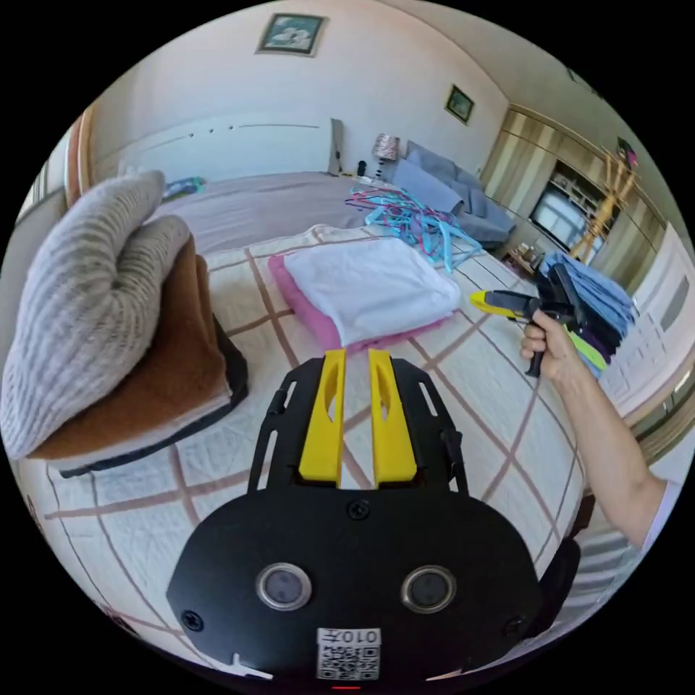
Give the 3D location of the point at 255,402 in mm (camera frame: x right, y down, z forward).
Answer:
(-109, 56, 218)

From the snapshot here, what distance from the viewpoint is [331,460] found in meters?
0.066

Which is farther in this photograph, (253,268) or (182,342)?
(253,268)

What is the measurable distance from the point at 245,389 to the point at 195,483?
4.89 inches

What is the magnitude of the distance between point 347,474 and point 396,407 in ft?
0.477

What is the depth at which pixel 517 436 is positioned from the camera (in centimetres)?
24.0

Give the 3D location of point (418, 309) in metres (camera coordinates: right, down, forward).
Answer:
(0.113, -0.072, 0.316)

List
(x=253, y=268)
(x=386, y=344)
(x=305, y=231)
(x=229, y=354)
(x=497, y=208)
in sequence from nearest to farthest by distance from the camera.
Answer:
1. (x=229, y=354)
2. (x=386, y=344)
3. (x=253, y=268)
4. (x=305, y=231)
5. (x=497, y=208)

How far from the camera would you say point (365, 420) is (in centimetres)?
23.0

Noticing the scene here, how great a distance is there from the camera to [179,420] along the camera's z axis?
0.502 ft

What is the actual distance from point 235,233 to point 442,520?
646mm

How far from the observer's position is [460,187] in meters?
1.759

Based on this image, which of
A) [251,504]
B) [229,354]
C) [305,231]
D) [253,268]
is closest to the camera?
[251,504]

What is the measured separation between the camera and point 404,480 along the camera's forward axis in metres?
0.060

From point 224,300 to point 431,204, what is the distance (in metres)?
1.816

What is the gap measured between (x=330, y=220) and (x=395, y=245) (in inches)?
10.17

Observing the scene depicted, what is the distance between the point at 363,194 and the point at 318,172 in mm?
1033

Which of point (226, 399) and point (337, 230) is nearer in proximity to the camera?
point (226, 399)

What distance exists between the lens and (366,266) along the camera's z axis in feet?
1.165

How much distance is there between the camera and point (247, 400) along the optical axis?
8.52 inches

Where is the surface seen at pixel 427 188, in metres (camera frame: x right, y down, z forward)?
(0.668, -1.408, 1.308)

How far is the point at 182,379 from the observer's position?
0.406 feet

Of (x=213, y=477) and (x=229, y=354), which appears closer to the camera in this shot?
(x=213, y=477)
